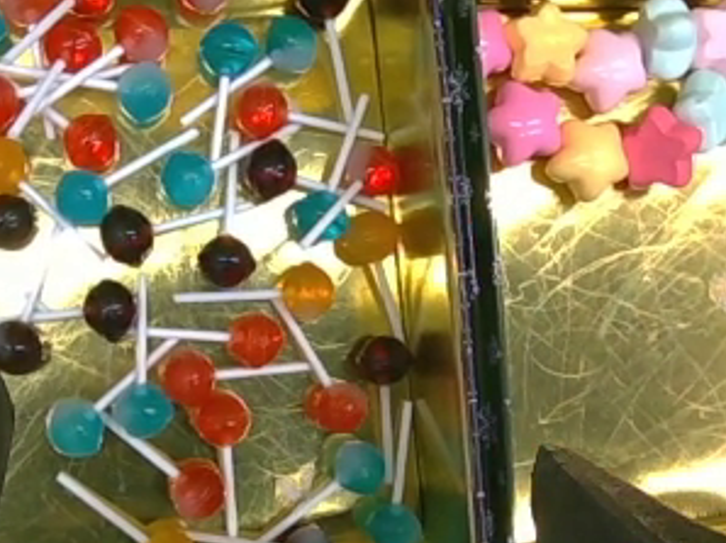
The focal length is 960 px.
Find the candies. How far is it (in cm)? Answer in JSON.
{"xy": [615, 86], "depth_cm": 26.7}
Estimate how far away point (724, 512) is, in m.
0.29
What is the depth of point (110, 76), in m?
0.25
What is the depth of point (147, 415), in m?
0.25
